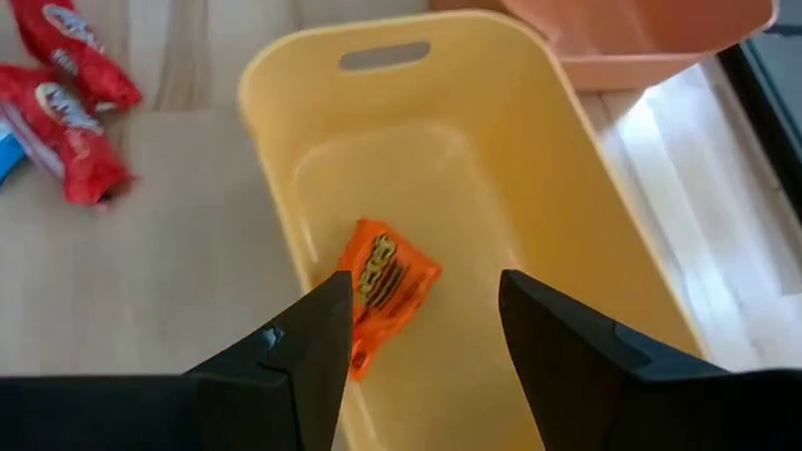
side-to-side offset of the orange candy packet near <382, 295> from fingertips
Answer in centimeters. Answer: 1.8 cm left
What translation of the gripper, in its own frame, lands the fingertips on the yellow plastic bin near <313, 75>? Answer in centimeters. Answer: 4.9 cm left / 5.3 cm up / 9.9 cm forward
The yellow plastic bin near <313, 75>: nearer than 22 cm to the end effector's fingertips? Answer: Yes
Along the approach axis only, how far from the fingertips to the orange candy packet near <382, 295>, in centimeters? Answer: 7.7 cm
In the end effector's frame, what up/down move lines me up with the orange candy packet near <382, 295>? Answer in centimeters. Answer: 4.6 cm down
